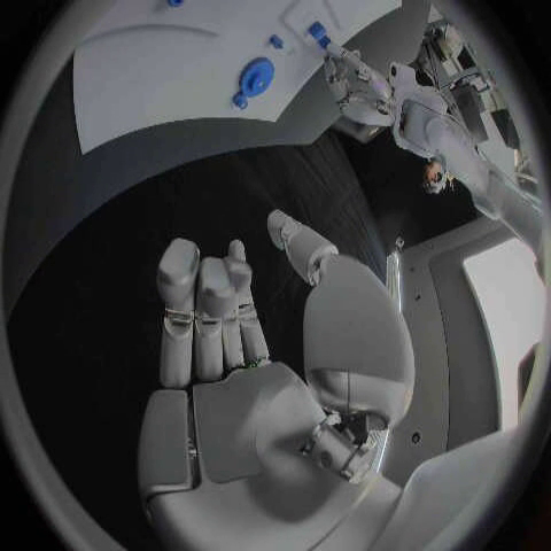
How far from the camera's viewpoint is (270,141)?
410mm

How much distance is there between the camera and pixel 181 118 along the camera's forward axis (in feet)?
0.504

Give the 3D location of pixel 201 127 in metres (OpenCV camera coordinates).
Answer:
(-0.117, -0.196, 0.197)

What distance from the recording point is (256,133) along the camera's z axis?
0.326m

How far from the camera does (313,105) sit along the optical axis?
1.101 ft

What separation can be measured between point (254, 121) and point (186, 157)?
0.521 ft

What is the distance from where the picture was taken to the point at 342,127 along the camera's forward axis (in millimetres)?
946

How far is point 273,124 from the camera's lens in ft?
1.087

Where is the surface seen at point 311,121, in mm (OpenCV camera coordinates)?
(141, -434, 431)

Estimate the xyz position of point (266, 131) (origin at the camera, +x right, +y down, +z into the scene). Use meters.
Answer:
(-0.012, -0.306, 0.344)

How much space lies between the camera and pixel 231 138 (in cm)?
27.9

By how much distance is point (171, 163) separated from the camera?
0.703 ft

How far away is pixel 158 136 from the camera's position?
0.486ft

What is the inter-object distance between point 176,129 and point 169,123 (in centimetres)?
1.8
